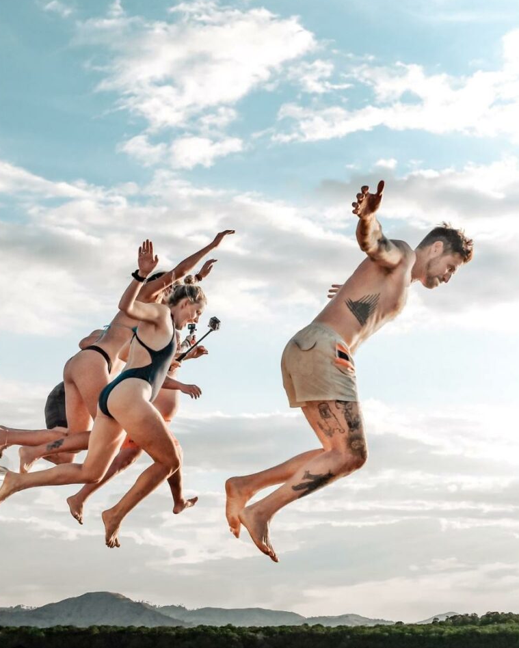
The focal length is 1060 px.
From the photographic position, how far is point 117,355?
890 centimetres

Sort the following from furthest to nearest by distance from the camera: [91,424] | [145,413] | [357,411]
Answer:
[91,424]
[145,413]
[357,411]

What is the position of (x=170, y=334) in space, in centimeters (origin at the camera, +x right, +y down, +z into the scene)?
(-68, 8, 806)

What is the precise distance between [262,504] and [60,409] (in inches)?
139

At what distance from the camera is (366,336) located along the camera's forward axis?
670 centimetres

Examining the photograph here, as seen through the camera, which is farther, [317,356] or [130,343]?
[130,343]

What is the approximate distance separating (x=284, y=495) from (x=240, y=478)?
0.35 meters

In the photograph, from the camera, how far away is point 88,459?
8.01 meters

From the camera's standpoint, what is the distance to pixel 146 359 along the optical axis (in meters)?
8.04

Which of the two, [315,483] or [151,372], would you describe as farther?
[151,372]

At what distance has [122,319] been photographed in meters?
9.06

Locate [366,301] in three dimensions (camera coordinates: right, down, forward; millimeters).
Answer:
(656, -139, 6607)

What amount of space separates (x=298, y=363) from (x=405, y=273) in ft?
2.89

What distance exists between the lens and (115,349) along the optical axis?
8909mm

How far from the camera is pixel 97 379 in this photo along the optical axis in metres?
8.81

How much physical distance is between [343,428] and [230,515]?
98cm

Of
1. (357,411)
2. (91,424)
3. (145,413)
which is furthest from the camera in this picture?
(91,424)

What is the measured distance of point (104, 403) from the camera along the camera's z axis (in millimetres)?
7922

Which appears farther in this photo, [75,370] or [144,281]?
[75,370]

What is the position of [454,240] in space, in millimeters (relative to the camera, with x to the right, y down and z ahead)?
(1217, -521, 6747)

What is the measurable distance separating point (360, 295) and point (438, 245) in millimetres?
610

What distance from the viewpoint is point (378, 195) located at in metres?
6.17

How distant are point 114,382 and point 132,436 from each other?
44cm
